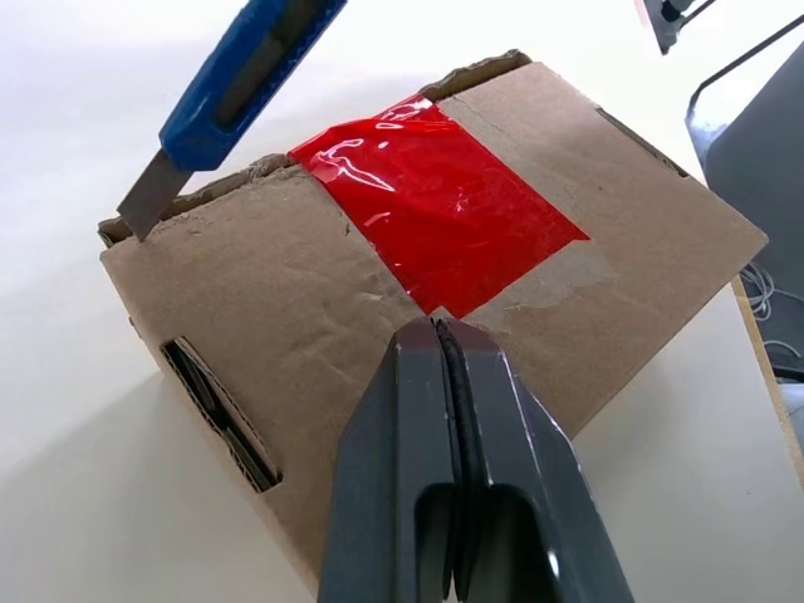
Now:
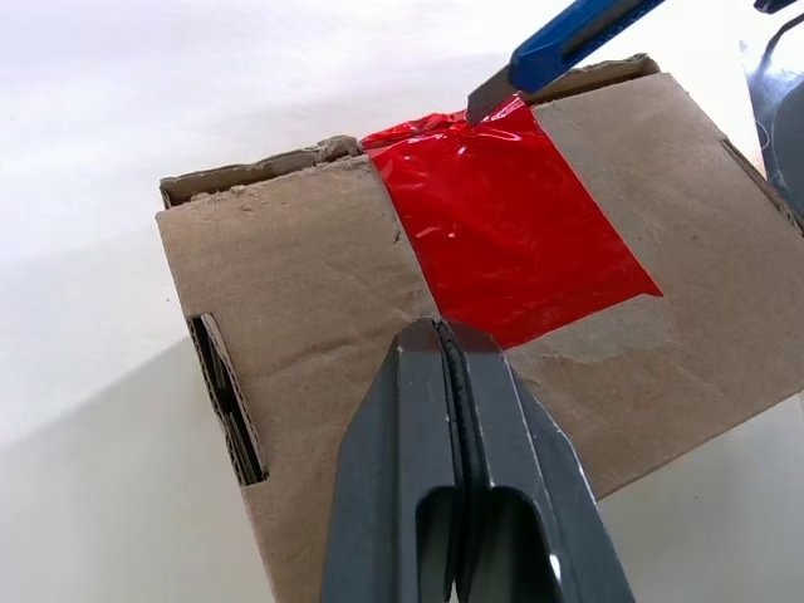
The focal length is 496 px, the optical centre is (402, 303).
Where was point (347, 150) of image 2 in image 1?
[279, 165]
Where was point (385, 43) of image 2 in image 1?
[310, 85]
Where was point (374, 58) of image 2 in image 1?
[302, 98]
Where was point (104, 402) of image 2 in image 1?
[50, 441]
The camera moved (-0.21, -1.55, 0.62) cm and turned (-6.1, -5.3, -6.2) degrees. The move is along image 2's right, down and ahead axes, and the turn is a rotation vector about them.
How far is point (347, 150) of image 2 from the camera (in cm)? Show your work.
Match in image 1: (279, 165)
Lens distortion: small
Corrected for the turn = (279, 165) rotated by (6.1, 5.3, 6.2) degrees = (342, 99)
Parallax in y = 99 - 150 = -51 px
Pixels from centre = 99 - 303 = -204 px
Depth = (focal length × move down - pixels from centre × move ahead) / parallax = (496 × (-1.55) - (-204) × 0.62) / (-51) = (-768.8 - (-126.48)) / (-51) = -642.32 / (-51) = 12.6 cm
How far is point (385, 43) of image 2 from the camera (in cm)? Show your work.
Match in image 1: (310, 85)
Lens distortion: small
Corrected for the turn = (310, 85) rotated by (6.1, 5.3, 6.2) degrees = (381, 15)
Parallax in y = 15 - 43 = -28 px
Pixels from centre = 15 - 303 = -288 px
Depth = (focal length × move down - pixels from centre × move ahead) / parallax = (496 × (-1.55) - (-288) × 0.62) / (-28) = (-768.8 - (-178.56)) / (-28) = -590.24 / (-28) = 21.1 cm
